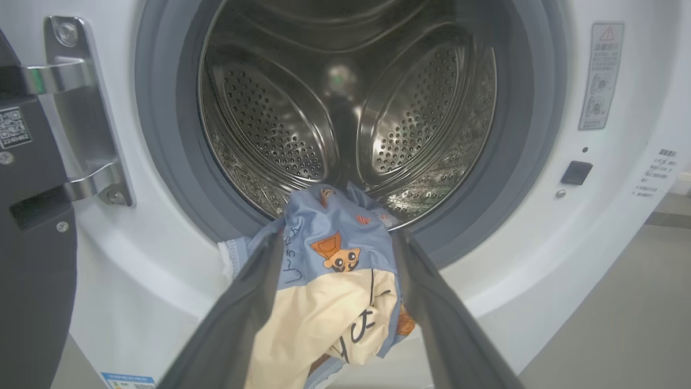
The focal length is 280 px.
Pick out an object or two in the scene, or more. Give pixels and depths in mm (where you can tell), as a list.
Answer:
- washing machine door (17,246)
- drum (276,119): 516 mm

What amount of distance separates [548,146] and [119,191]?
334mm

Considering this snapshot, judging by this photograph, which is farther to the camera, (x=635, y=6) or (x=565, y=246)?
(x=565, y=246)

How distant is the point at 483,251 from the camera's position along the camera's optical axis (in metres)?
0.276

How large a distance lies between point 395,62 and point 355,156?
18.0cm

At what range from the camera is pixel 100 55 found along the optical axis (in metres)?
0.171

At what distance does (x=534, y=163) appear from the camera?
0.222 meters

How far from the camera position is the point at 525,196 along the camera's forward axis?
241 millimetres

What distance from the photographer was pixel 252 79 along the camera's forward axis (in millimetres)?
470

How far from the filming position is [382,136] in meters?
0.541

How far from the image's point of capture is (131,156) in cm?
20.8

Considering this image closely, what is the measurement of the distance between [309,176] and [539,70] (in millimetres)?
438

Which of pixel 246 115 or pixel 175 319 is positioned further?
pixel 246 115

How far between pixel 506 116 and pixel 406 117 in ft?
0.948

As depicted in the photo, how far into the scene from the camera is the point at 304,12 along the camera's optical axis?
15.81 inches

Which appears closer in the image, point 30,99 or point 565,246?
point 30,99

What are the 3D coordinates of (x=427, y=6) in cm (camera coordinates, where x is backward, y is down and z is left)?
(-40.0, -27.3, -11.9)

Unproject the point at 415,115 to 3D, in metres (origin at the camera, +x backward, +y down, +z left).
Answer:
(-0.523, -0.147, -0.128)
